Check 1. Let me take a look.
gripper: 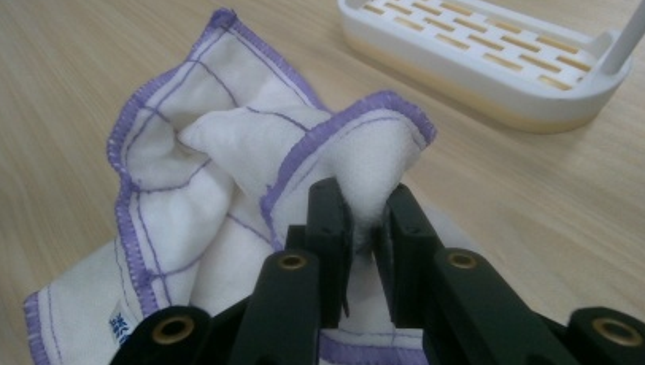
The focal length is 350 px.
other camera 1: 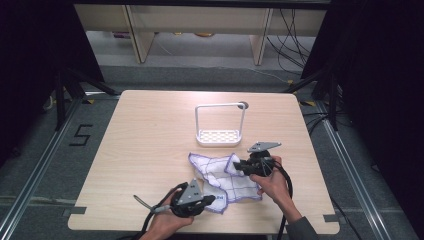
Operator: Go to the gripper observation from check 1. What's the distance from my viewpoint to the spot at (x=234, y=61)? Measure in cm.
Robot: 19.3 cm
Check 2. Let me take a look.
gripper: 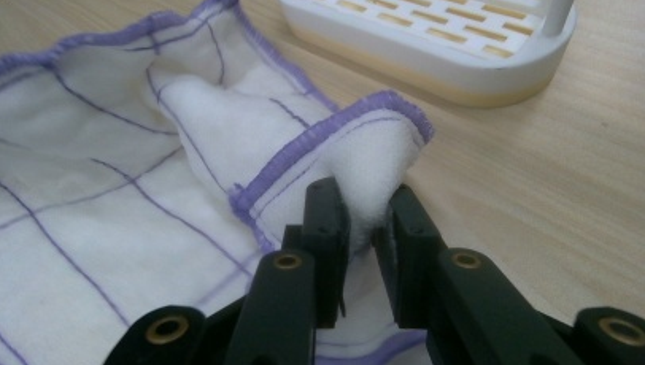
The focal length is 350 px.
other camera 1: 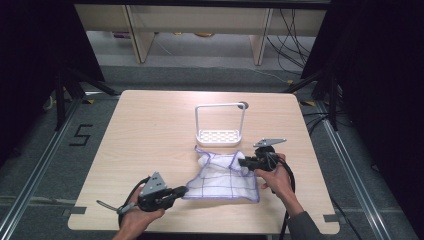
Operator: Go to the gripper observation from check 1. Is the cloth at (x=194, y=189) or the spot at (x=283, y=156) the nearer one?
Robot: the spot at (x=283, y=156)
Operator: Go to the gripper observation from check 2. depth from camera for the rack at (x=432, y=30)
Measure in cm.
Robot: 17.8 cm
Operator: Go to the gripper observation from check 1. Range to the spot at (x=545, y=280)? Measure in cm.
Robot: 14.2 cm
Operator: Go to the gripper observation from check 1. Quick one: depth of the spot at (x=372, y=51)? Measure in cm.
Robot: 21.8 cm
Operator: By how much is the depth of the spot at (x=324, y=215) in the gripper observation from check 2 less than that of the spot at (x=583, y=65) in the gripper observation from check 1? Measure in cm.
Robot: 9.2 cm
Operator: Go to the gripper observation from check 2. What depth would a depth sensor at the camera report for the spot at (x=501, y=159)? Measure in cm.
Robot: 14.8 cm
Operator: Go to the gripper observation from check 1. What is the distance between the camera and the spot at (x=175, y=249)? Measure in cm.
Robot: 15.3 cm
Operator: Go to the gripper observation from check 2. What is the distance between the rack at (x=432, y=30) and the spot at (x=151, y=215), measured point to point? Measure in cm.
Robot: 17.1 cm
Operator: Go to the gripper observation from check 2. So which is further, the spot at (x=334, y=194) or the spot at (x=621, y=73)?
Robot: the spot at (x=621, y=73)
